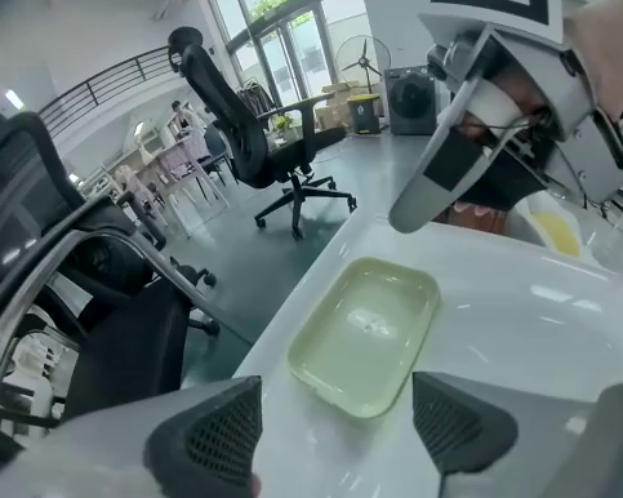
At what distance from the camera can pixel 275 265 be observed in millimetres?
992

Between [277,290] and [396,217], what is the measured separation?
30.88 inches

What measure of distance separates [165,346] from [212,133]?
2.557 m

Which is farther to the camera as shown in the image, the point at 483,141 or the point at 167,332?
the point at 167,332

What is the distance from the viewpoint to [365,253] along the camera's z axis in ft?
0.669

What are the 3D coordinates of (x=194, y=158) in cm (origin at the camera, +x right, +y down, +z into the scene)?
(-100.7, -79.7, 152.9)

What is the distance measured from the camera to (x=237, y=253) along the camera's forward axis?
1188 mm

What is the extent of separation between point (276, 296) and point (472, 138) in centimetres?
83.8

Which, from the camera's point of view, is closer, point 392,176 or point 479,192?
point 479,192

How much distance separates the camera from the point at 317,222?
115.9cm

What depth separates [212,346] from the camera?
28.72 inches

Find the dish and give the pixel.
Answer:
[368, 334]

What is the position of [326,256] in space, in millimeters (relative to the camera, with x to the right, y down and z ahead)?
(16, 7, 205)

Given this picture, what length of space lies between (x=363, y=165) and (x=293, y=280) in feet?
4.335

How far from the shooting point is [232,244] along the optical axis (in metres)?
1.291

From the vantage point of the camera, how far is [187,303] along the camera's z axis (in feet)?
1.076

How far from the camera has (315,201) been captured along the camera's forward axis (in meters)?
1.362

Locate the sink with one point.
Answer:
(521, 315)

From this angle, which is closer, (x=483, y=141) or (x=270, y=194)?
(x=483, y=141)
